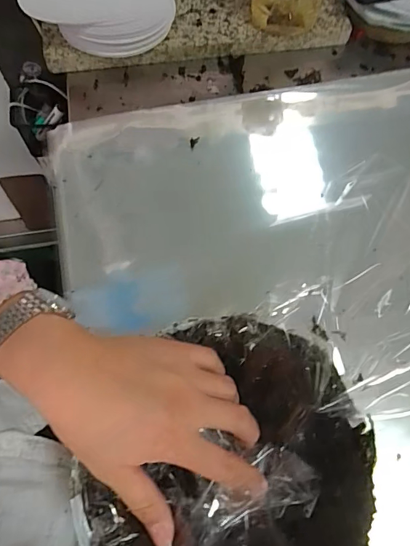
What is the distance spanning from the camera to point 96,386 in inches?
9.83

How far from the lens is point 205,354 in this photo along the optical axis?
0.997 feet

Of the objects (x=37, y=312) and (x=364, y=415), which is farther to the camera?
(x=364, y=415)

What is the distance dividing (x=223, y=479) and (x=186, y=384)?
0.203 ft

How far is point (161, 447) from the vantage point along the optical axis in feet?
0.829

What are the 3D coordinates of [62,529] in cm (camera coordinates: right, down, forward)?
(-12.7, 22.9, 38.1)

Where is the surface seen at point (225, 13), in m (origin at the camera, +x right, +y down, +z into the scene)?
(0.028, -0.355, 0.543)

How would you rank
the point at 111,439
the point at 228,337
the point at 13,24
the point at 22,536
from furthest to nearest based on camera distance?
the point at 13,24 → the point at 22,536 → the point at 228,337 → the point at 111,439

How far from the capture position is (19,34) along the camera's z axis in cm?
54.0

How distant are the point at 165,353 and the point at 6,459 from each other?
7.20 inches

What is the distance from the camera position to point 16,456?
0.361m

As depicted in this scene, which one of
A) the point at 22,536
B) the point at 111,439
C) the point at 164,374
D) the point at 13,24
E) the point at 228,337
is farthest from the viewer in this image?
the point at 13,24

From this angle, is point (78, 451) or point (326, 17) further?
point (326, 17)

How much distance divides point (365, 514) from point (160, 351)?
0.169m

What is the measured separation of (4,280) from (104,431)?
0.116 metres

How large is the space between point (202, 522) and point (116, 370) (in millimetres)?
122

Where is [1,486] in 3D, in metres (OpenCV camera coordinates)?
(-0.165, 0.173, 0.345)

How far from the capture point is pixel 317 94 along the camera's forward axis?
1.603 ft

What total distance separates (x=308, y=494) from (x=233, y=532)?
0.184 ft

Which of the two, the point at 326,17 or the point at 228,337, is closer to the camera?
the point at 228,337

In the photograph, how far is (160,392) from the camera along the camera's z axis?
0.860 feet

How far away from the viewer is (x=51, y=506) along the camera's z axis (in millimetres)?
381

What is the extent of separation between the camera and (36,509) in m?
0.371
